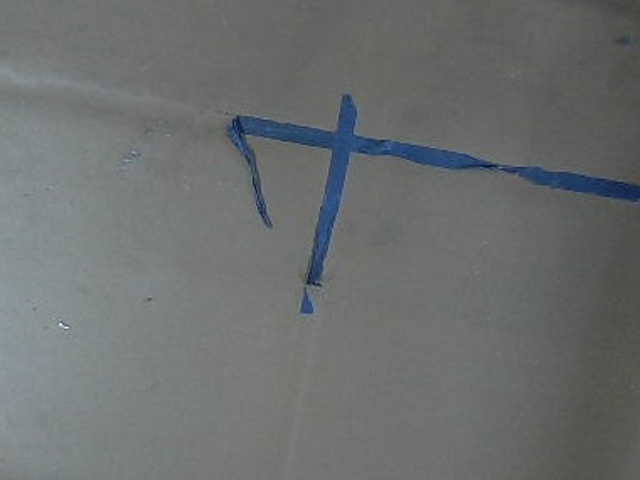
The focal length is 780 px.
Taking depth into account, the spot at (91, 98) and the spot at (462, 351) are 262 mm apart.
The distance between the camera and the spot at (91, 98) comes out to 437 mm.
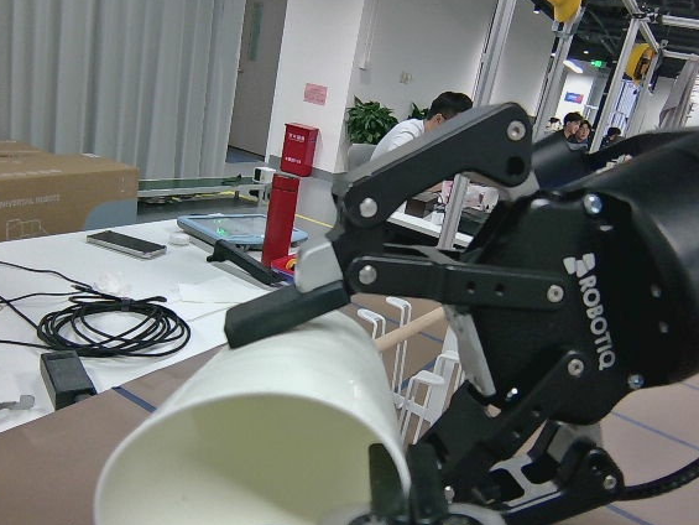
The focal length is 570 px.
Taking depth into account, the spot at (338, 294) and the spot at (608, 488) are 117 mm apart.
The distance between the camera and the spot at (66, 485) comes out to 518 mm.
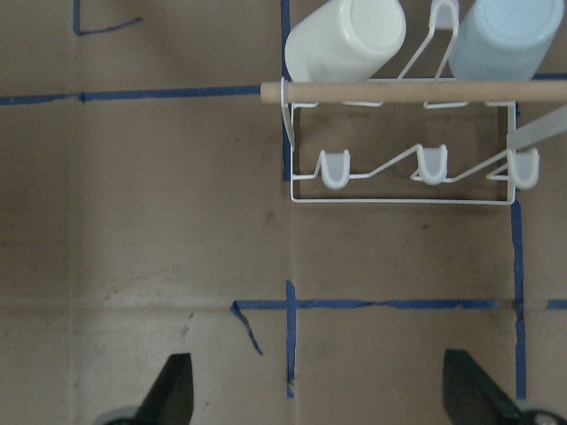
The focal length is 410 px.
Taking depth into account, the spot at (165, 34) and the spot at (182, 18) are 27 mm apart.
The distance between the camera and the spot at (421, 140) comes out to 441 mm.
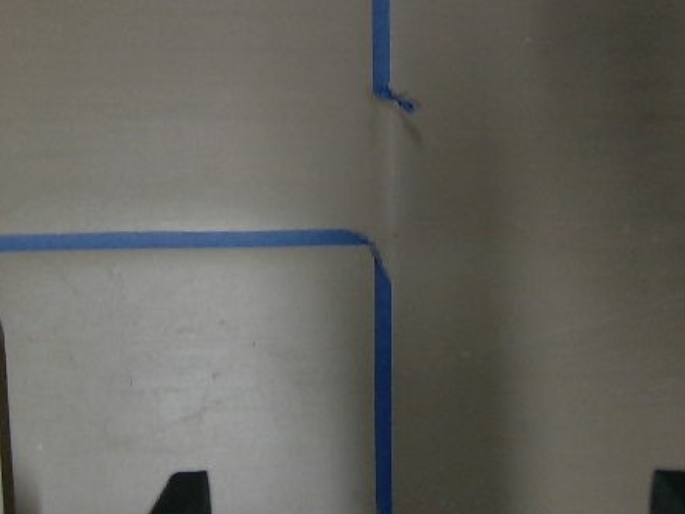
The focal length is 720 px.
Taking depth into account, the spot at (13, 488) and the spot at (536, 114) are 388 mm apart.
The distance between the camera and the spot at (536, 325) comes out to 438 mm.
